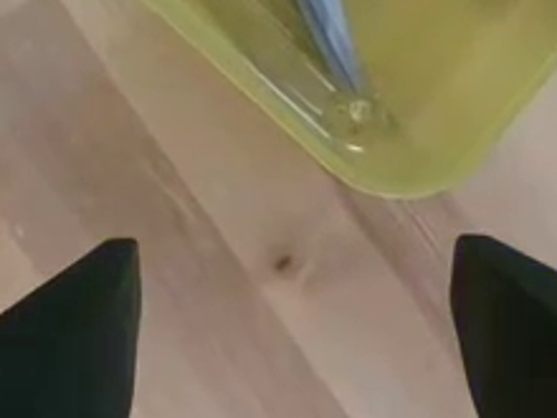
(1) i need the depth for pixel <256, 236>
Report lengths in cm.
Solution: 22.2 centimeters
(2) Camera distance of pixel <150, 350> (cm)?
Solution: 22.0 centimeters
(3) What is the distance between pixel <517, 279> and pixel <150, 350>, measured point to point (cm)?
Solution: 14.4 centimeters
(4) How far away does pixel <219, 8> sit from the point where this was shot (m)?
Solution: 0.212 meters
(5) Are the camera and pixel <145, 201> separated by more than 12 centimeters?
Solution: yep
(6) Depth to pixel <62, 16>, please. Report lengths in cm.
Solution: 20.5 centimeters
